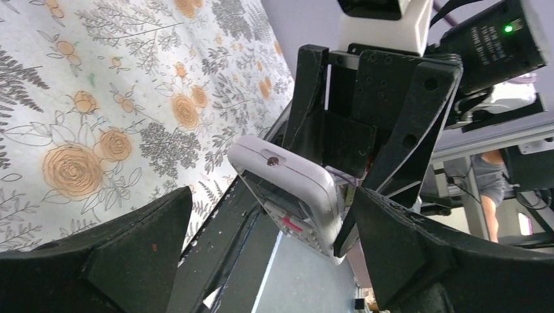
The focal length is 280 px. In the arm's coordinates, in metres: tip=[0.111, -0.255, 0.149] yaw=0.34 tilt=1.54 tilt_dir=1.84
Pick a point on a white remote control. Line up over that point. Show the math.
White remote control: at (291, 185)
Where the gripper would land: (104, 238)
Offset right in the image ~ -0.022 m (measured parallel to the ground, though from here the point appears right of the landing spot)
Offset up in the image ~ -0.012 m (measured parallel to the ground, though from here the point appears above the landing spot)
Image right, in the arm's axes = (cos(yaw), sin(yaw)) = (cos(0.34), sin(0.34)) = (0.943, 0.333)
Image up, in the arm's axes = (-sin(yaw), cos(yaw)) = (-0.333, 0.943)
Move = offset right * image right + offset up * image up = -0.022 * (0.943, 0.333) + (-0.012) * (-0.333, 0.943) = (-0.017, -0.019) m
Target = tip + move = (0.111, -0.255) + (-0.017, -0.019) = (0.094, -0.274) m
Length of the move = sqrt((-0.017)**2 + (-0.019)**2) = 0.025 m
Lined up to begin with (within 0.02 m)? 0.025 >= 0.02, so no
